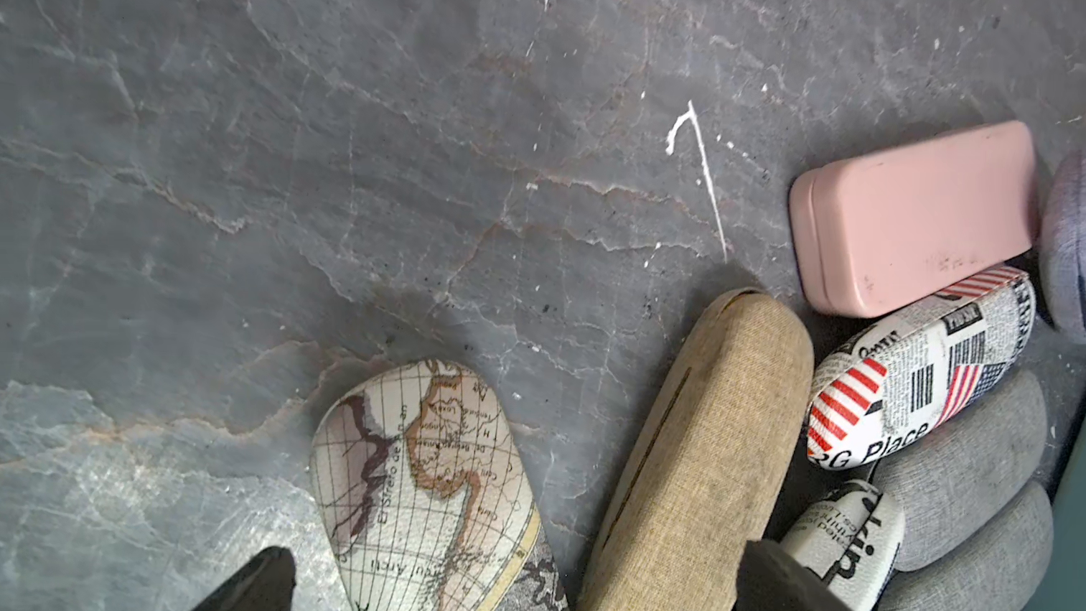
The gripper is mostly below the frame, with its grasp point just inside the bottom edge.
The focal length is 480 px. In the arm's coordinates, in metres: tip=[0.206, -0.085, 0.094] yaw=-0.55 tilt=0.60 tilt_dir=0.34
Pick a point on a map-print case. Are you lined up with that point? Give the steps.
Map-print case: pixel (451, 530)
Going straight down, the gripper lands at: (449, 488)
Gap right in the image ≈ 0.001 m
Gap up in the image ≈ -0.012 m
Image right, in the arm's axes = (cos(yaw), sin(yaw)) = (cos(-0.55), sin(-0.55)) = (0.853, -0.523)
Image up, in the arm's axes = (-sin(yaw), cos(yaw)) = (0.523, 0.853)
Move = gap right · image right + gap up · image up = 0.001 · (0.853, -0.523) + (-0.012) · (0.523, 0.853) = (-0.005, -0.011) m
New position = tip + move = (0.206, -0.085) + (-0.005, -0.011) = (0.201, -0.096) m
Length of the move = √((-0.005)² + (-0.011)²) = 0.012 m
Lined up (within 0.02 m)? 0.012 < 0.02, so yes
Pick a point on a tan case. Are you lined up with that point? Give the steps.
Tan case: pixel (690, 493)
Going straight down, the gripper lands at: (449, 488)
Gap right in the image ≈ 0.093 m
Gap up in the image ≈ -0.016 m
Image right, in the arm's axes = (cos(yaw), sin(yaw)) = (cos(-0.55), sin(-0.55)) = (0.853, -0.523)
Image up, in the arm's axes = (-sin(yaw), cos(yaw)) = (0.523, 0.853)
Move = gap right · image right + gap up · image up = 0.093 · (0.853, -0.523) + (-0.016) · (0.523, 0.853) = (0.071, -0.062) m
New position = tip + move = (0.206, -0.085) + (0.071, -0.062) = (0.277, -0.147) m
Length of the move = √(0.071² + (-0.062)²) = 0.094 m
Lined up (within 0.02 m)? 0.094 ≥ 0.02, so no
